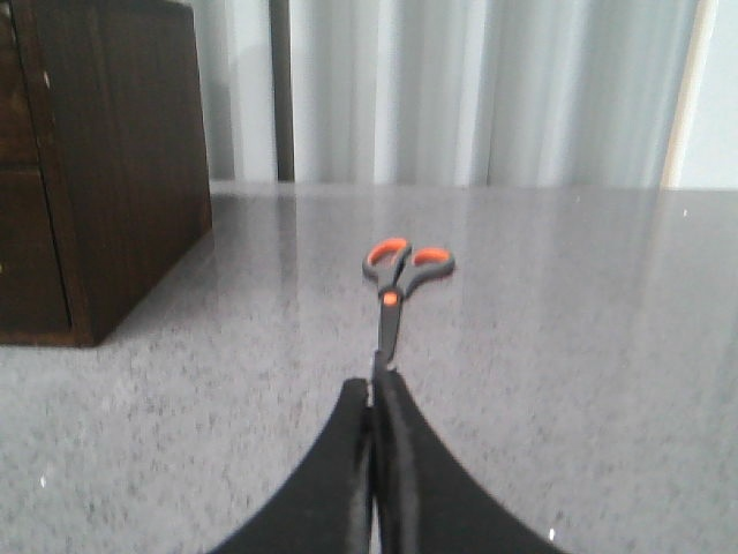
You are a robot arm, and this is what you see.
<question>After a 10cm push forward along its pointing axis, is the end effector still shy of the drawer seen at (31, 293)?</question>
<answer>yes</answer>
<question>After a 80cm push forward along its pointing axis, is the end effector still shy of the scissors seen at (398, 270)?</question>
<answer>no</answer>
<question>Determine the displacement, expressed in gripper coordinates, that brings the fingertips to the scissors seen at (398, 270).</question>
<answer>It's 2.2cm to the right, 10.2cm down and 34.8cm forward in the gripper's frame.</answer>
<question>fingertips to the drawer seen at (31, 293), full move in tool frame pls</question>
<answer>Measured from the fingertips in gripper coordinates, the drawer seen at (31, 293) lies 20.4cm to the left, 6.6cm down and 21.5cm forward.</answer>
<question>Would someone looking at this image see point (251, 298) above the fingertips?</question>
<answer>Yes.</answer>
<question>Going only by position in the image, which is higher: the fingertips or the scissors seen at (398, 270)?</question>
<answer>The scissors seen at (398, 270) is higher in the image.</answer>
